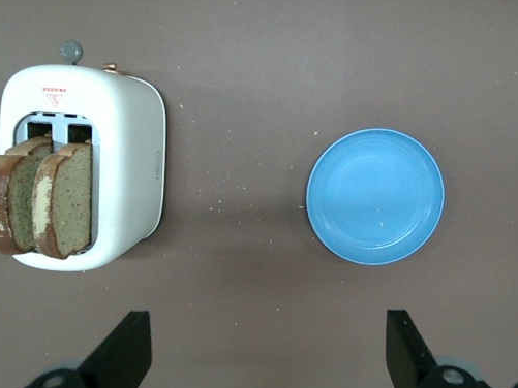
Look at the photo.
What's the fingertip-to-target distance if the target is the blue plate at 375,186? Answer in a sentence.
Measured from the fingertips, the blue plate at 375,186 is 44.4 centimetres away.

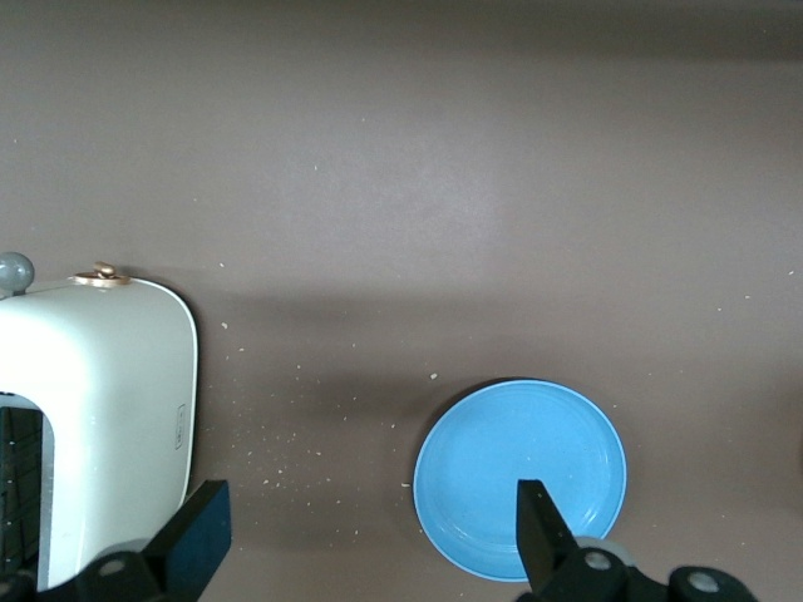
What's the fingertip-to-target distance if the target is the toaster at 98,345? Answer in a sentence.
Measured from the fingertips, the toaster at 98,345 is 22.6 centimetres away.

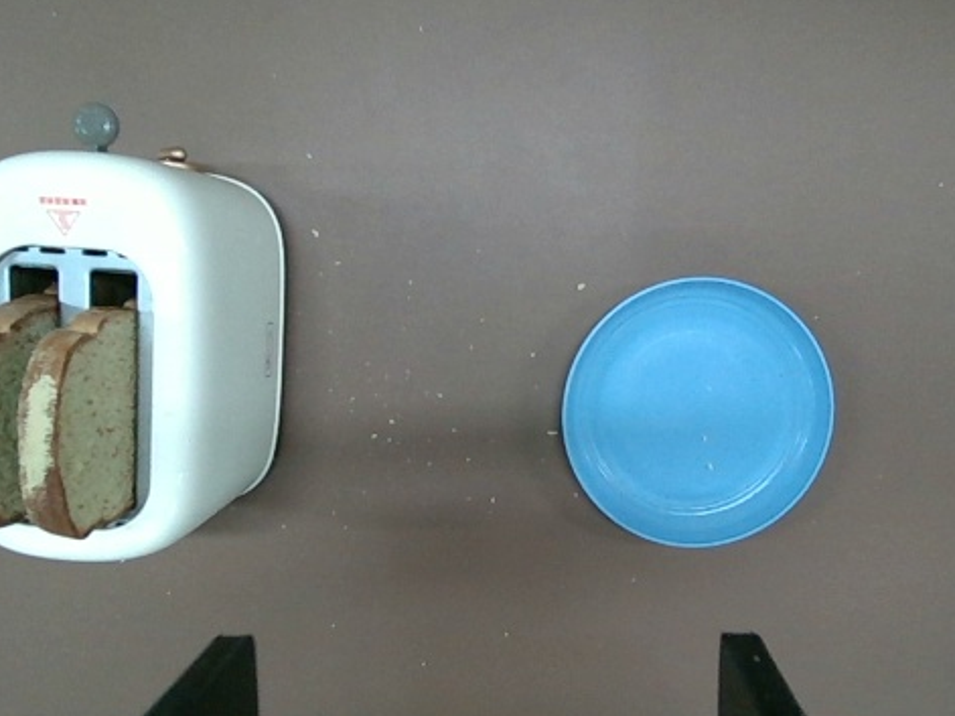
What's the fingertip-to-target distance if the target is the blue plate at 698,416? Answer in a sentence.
Measured from the fingertips, the blue plate at 698,416 is 44.1 centimetres away.

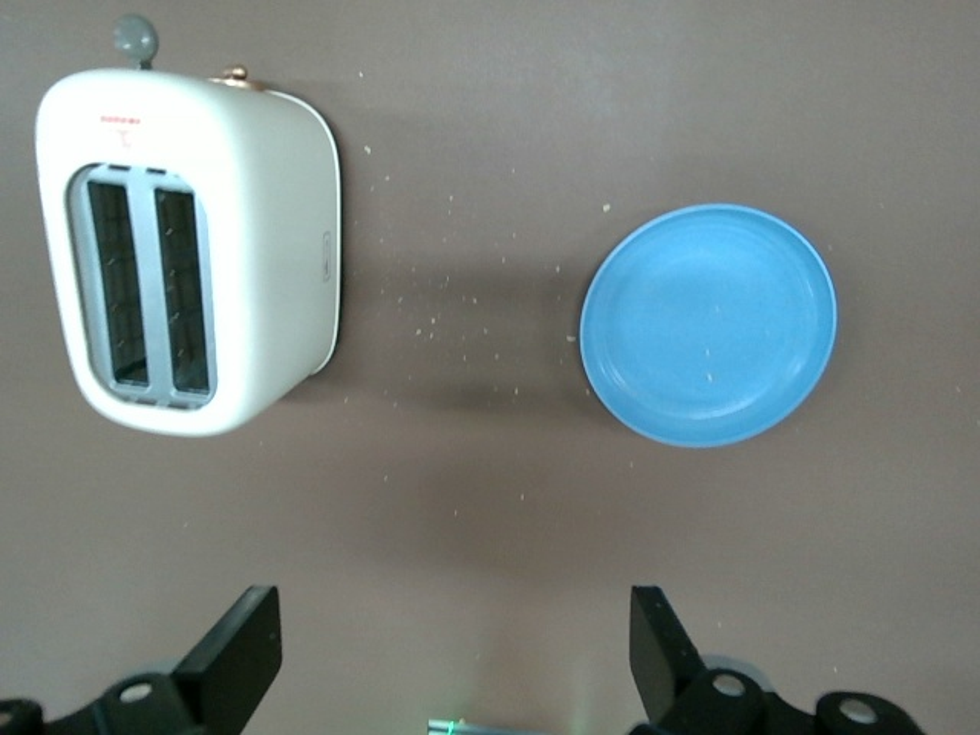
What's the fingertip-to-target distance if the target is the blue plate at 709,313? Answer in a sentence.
Measured from the fingertips, the blue plate at 709,313 is 38.5 centimetres away.

